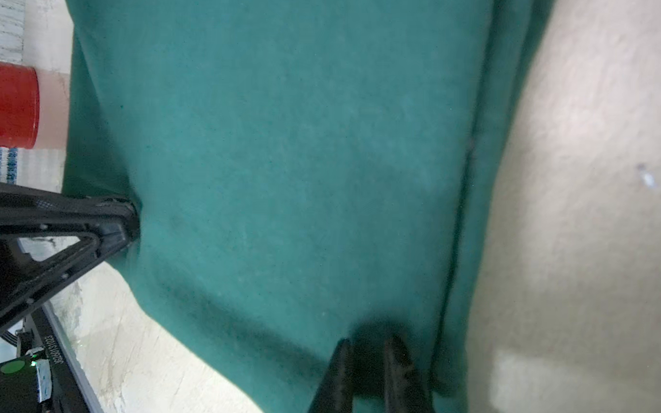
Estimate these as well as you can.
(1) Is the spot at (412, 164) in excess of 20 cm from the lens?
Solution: Nope
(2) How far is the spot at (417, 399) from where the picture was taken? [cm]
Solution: About 7.2 cm
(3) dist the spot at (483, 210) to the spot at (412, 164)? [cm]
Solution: About 2.1 cm
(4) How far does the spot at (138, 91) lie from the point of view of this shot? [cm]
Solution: About 16.4 cm
